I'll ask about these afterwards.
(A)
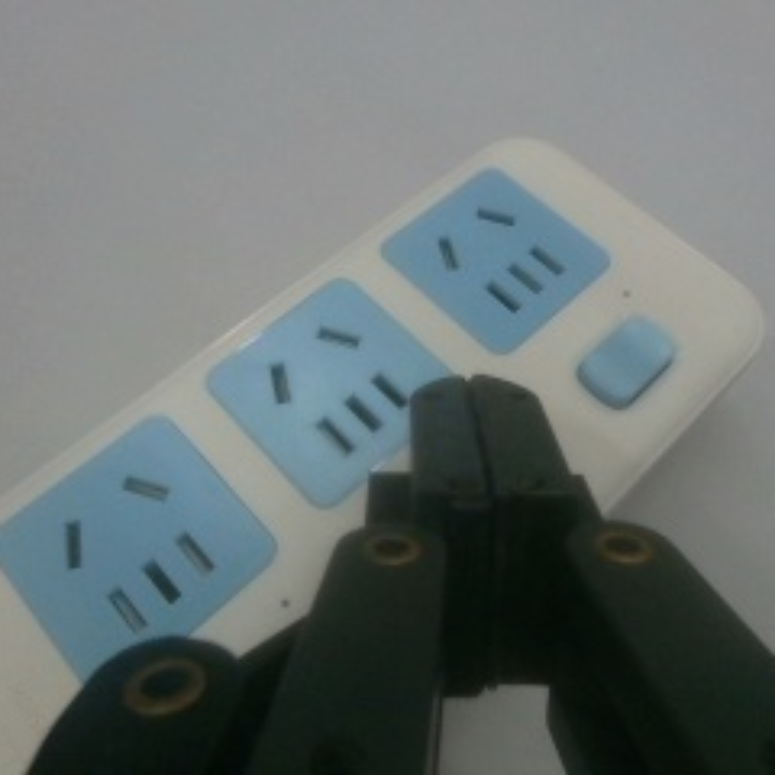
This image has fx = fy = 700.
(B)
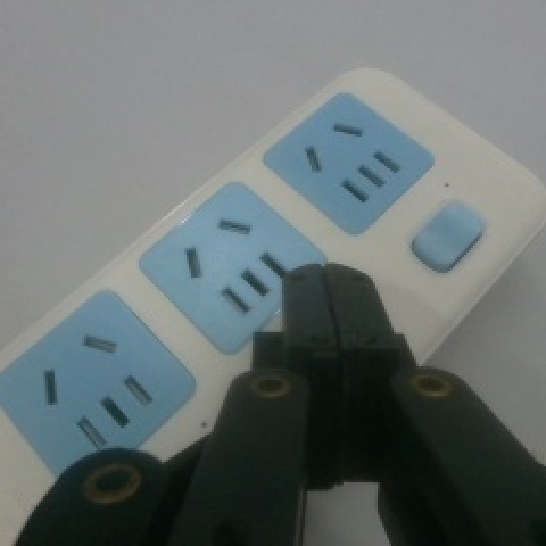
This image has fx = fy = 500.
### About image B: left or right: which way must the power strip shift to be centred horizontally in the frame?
right

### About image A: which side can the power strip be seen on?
right

